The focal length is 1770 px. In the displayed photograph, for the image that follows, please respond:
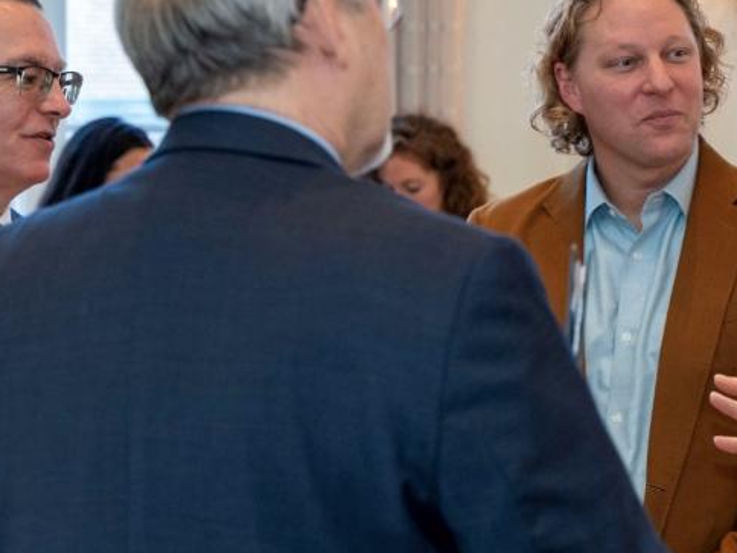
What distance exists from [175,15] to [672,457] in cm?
140

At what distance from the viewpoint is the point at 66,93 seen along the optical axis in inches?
123

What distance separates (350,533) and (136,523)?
0.18m

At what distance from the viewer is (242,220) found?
1.52 m

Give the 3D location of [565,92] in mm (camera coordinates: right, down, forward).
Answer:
(337, -314, 2995)

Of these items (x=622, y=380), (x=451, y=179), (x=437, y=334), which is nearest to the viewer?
(x=437, y=334)

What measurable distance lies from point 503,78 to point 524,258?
13.9 ft

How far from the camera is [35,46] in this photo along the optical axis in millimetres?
3003

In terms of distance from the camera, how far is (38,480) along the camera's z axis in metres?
1.56

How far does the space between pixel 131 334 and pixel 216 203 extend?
13cm

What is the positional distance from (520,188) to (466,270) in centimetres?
429

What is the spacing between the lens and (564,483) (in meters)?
1.49

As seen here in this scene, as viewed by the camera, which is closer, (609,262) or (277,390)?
(277,390)

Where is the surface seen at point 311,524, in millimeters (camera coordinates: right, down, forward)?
(-47, 205, 1486)

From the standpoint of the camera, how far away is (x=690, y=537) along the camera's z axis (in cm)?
273

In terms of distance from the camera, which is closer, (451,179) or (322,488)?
(322,488)

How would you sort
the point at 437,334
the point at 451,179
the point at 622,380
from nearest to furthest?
the point at 437,334, the point at 622,380, the point at 451,179

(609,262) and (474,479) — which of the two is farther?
(609,262)

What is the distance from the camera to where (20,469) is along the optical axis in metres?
1.57

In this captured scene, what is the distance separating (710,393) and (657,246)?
35 centimetres

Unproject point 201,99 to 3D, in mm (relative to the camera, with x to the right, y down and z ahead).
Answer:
(-151, -160, 1601)

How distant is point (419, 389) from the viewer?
1.46 meters

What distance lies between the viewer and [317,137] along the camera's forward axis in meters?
1.59
